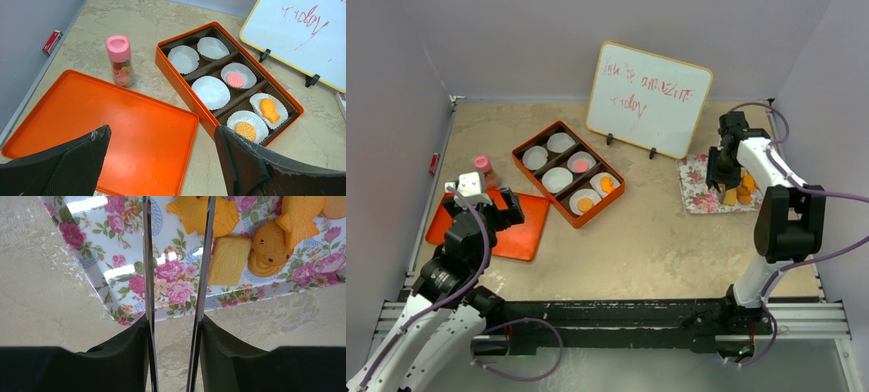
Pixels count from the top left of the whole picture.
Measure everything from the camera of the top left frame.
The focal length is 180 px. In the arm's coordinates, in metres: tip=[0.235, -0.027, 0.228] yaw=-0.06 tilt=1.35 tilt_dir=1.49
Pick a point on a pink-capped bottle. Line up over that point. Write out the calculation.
Pink-capped bottle: pixel (119, 61)
Where the gripper would land: (155, 167)
Offset right in the picture ≈ -0.081 m
Offset up in the picture ≈ 0.169 m
Picture right, in the arm's axes = (cos(yaw), sin(yaw)) = (cos(-0.06), sin(-0.06)) = (0.998, -0.060)
Picture up, in the arm's axes = (-sin(yaw), cos(yaw)) = (0.060, 0.998)
Move = offset right × picture right + offset up × picture up = -0.081 × (0.998, -0.060) + 0.169 × (0.060, 0.998) = (-0.071, 0.174) m
Goal = tip + move = (0.235, -0.027) + (-0.071, 0.174) = (0.164, 0.147) m
Length of the move = √((-0.071)² + 0.174²) = 0.188 m
Lined up to begin with (within 0.02 m)? 0.188 ≥ 0.02, so no
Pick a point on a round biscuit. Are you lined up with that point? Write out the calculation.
Round biscuit: pixel (246, 130)
Where the gripper would land: (155, 167)
Offset right in the picture ≈ 0.195 m
Offset up in the picture ≈ 0.080 m
Picture right, in the arm's axes = (cos(yaw), sin(yaw)) = (cos(-0.06), sin(-0.06)) = (0.998, -0.060)
Picture up, in the arm's axes = (-sin(yaw), cos(yaw)) = (0.060, 0.998)
Move = offset right × picture right + offset up × picture up = 0.195 × (0.998, -0.060) + 0.080 × (0.060, 0.998) = (0.199, 0.068) m
Goal = tip + move = (0.235, -0.027) + (0.199, 0.068) = (0.434, 0.041) m
Length of the move = √(0.199² + 0.068²) = 0.210 m
Lined up (within 0.02 m)? 0.210 ≥ 0.02, so no
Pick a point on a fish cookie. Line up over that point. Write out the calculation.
Fish cookie: pixel (270, 110)
Where the gripper would land: (155, 167)
Offset right in the picture ≈ 0.264 m
Offset up in the picture ≈ 0.132 m
Picture right, in the arm's axes = (cos(yaw), sin(yaw)) = (cos(-0.06), sin(-0.06)) = (0.998, -0.060)
Picture up, in the arm's axes = (-sin(yaw), cos(yaw)) = (0.060, 0.998)
Move = offset right × picture right + offset up × picture up = 0.264 × (0.998, -0.060) + 0.132 × (0.060, 0.998) = (0.271, 0.116) m
Goal = tip + move = (0.235, -0.027) + (0.271, 0.116) = (0.506, 0.089) m
Length of the move = √(0.271² + 0.116²) = 0.295 m
Lined up to begin with (within 0.02 m)? 0.295 ≥ 0.02, so no
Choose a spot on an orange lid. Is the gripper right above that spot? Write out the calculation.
Orange lid: pixel (102, 118)
Where the gripper would land: (155, 167)
Offset right in the picture ≈ -0.118 m
Offset up in the picture ≈ 0.093 m
Picture right, in the arm's axes = (cos(yaw), sin(yaw)) = (cos(-0.06), sin(-0.06)) = (0.998, -0.060)
Picture up, in the arm's axes = (-sin(yaw), cos(yaw)) = (0.060, 0.998)
Move = offset right × picture right + offset up × picture up = -0.118 × (0.998, -0.060) + 0.093 × (0.060, 0.998) = (-0.112, 0.100) m
Goal = tip + move = (0.235, -0.027) + (-0.112, 0.100) = (0.123, 0.073) m
Length of the move = √((-0.112)² + 0.100²) = 0.150 m
Lined up (within 0.02 m)? 0.150 ≥ 0.02, so no
